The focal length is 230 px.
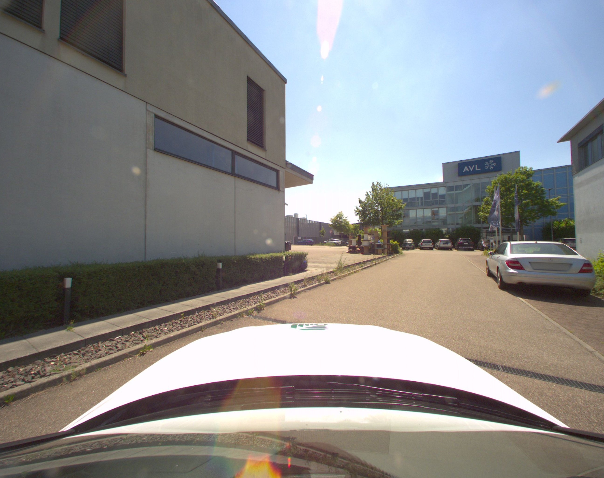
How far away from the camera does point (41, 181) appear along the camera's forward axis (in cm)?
422

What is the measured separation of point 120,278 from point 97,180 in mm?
2331

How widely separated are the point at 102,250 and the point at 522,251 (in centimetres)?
1065

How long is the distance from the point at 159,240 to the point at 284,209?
5.80 m

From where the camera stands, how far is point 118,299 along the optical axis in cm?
422

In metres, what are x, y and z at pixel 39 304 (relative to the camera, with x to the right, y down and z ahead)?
(-3.99, 0.99, 3.38)

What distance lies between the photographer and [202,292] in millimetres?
5704

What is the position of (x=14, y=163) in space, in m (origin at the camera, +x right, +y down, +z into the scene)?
(-5.10, -1.28, 3.95)

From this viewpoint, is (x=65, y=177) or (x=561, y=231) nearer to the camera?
(x=65, y=177)

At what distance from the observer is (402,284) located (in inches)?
306

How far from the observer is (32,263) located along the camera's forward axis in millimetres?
4101

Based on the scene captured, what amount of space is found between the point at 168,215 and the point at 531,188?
125 ft

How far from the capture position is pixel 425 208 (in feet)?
133

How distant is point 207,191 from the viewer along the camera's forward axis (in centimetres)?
722

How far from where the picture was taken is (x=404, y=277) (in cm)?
924

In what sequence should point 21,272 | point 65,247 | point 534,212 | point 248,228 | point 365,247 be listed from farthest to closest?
point 534,212 → point 365,247 → point 248,228 → point 65,247 → point 21,272

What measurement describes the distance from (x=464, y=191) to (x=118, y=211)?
4562 cm

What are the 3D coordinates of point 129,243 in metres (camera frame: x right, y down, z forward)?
(-4.21, 0.13, 5.38)

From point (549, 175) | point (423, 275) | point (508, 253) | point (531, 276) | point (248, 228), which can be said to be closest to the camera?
point (531, 276)

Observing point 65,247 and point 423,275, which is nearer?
point 65,247

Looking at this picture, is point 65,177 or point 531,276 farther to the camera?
point 531,276

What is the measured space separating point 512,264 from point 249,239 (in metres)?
8.33

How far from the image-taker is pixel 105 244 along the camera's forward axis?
5.00 meters
